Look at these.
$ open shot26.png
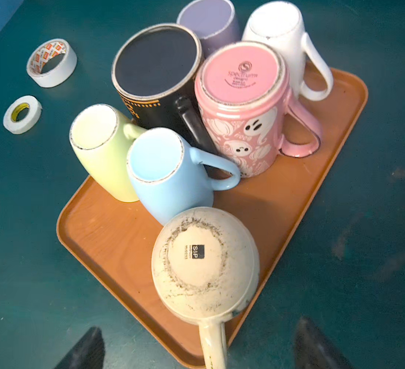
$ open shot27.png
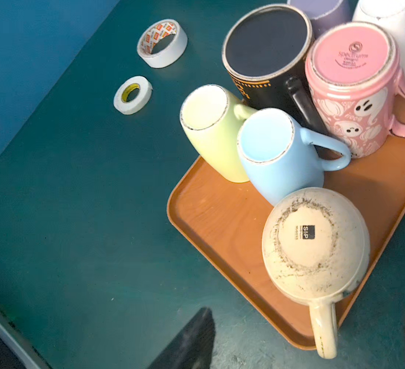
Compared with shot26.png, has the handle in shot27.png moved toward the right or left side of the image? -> right
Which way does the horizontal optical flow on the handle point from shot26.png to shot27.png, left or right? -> right
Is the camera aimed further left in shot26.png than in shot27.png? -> no
